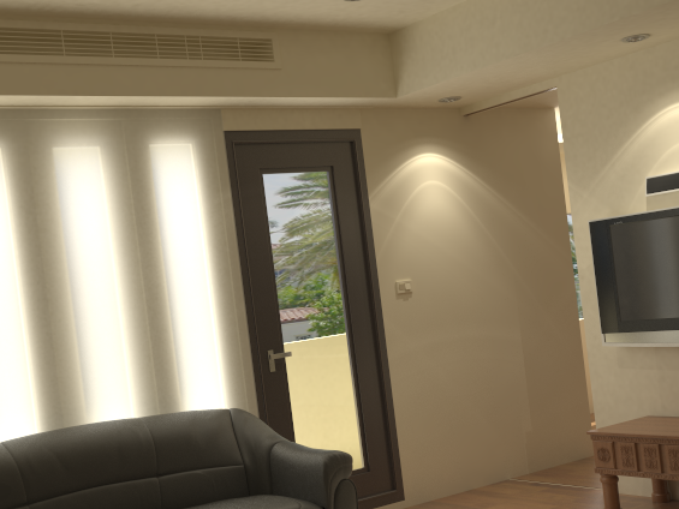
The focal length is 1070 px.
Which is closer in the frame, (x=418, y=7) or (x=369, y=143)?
(x=418, y=7)

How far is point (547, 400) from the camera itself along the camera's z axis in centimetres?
764

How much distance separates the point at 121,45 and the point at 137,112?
14.6 inches

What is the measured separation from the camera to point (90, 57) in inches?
219

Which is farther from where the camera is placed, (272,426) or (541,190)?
(541,190)

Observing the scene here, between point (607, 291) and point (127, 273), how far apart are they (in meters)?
2.79

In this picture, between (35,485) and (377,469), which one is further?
(377,469)

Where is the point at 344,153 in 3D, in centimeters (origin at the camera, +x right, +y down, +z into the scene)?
(3, -64, 684)

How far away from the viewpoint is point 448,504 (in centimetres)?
676

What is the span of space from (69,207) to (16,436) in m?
1.24

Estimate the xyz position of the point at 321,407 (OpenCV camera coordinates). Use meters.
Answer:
(-0.11, 0.95, 6.59)

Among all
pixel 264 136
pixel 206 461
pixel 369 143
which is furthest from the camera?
pixel 369 143

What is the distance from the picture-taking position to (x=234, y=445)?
18.7 feet

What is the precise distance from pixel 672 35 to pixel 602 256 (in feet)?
4.31

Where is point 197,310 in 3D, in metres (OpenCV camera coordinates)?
(-0.81, 0.32, 6.09)

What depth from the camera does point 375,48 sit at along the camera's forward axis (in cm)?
665

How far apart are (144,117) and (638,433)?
3.22 metres

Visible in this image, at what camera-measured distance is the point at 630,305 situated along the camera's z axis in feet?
20.3

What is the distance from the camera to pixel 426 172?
7.19 metres

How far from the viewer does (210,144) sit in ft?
20.5

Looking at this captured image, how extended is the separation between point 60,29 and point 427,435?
3.41 m

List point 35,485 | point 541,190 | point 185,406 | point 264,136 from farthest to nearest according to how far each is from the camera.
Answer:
point 541,190
point 264,136
point 185,406
point 35,485

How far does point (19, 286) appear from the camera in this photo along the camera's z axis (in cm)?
551
